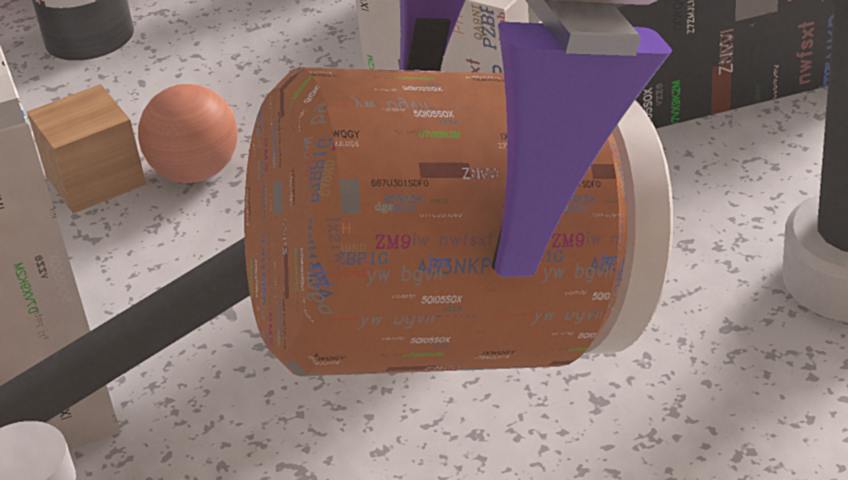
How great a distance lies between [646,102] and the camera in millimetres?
918

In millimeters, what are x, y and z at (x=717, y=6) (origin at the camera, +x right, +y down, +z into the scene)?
(163, -130, 892)

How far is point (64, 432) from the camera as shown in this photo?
0.764 metres

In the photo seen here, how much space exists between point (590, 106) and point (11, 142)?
34.3cm

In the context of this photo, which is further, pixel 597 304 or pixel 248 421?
pixel 248 421

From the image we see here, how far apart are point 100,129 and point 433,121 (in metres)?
0.500

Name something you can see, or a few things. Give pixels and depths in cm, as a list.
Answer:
- block (87, 148): 90.3 cm
- jar (422, 228): 42.7 cm

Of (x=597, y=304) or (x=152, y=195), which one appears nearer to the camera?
(x=597, y=304)

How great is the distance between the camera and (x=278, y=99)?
455 mm

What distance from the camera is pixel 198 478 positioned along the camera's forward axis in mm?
750

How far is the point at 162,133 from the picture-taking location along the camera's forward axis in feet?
2.939

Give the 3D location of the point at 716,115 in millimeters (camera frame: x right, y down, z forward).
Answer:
(170, -73, 937)

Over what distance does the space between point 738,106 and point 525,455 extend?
298mm

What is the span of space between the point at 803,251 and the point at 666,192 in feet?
1.141

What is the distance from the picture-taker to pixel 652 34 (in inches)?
15.71

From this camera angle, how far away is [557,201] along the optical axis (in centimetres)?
41.5

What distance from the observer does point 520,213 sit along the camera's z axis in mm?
415

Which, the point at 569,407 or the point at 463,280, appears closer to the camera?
the point at 463,280
